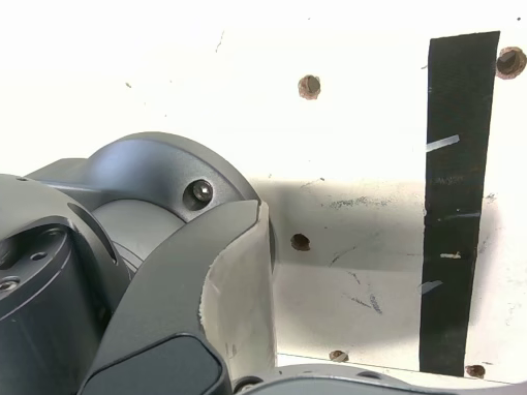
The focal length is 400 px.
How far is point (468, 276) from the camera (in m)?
0.168
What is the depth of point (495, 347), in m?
0.182
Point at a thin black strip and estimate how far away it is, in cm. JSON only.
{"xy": [457, 201], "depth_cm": 15.4}
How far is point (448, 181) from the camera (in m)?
0.151
